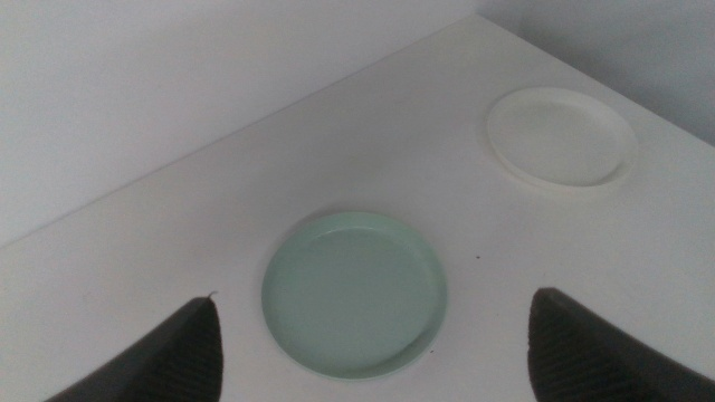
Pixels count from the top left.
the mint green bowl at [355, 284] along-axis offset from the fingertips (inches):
15
